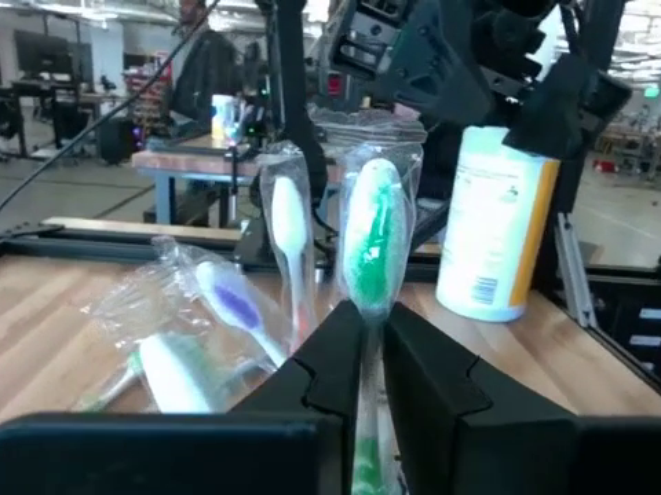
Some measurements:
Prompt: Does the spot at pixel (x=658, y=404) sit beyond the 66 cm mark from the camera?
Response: No

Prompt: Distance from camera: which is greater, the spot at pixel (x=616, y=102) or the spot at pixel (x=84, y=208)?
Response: The spot at pixel (x=84, y=208)

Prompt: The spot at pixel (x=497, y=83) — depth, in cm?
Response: About 27.4 cm

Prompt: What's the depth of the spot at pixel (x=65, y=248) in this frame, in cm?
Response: About 58.6 cm

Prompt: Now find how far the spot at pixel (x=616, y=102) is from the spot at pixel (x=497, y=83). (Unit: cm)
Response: About 7.4 cm

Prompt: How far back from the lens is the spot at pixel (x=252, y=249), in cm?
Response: About 60.9 cm

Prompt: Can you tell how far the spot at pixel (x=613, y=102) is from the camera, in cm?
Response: About 27.3 cm

